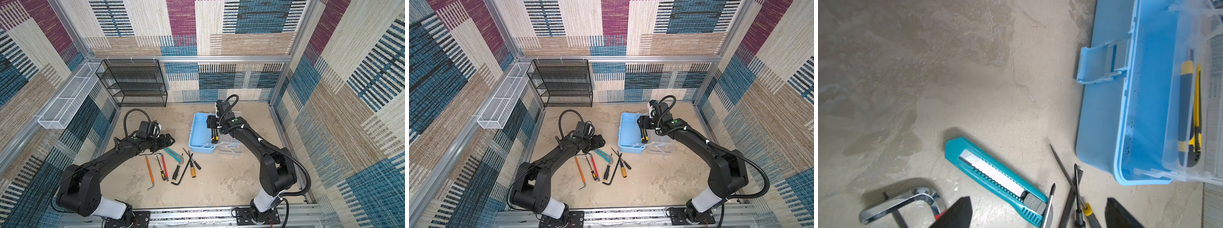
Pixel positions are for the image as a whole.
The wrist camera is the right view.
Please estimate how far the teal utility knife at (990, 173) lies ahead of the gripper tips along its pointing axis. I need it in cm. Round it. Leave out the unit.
6
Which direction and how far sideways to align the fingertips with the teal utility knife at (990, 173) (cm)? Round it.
left by 5
